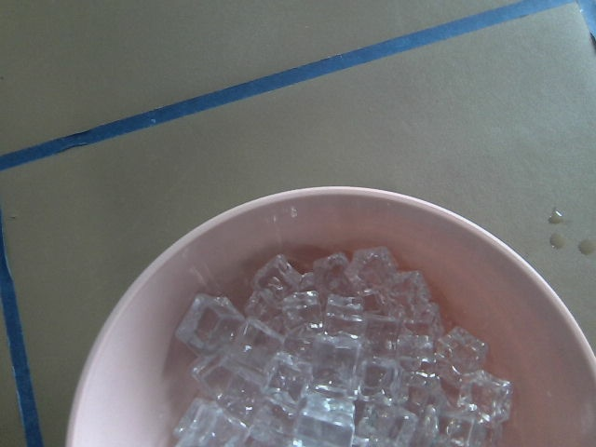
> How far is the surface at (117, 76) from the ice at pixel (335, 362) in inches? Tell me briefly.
My estimate is 9.0 inches.
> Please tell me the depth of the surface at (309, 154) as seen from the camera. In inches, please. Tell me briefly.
10.8 inches from the camera.
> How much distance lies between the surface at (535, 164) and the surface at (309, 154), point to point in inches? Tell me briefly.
Estimated: 5.5 inches.
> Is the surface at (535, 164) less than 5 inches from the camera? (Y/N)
N.
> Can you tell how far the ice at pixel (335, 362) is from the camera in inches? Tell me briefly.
Estimated at 8.3 inches.
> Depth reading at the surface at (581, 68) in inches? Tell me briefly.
I'd estimate 10.8 inches.
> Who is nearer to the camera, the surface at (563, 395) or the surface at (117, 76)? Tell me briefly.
It looks like the surface at (563, 395) is nearer.
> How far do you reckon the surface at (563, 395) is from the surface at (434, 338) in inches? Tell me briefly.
~2.4 inches
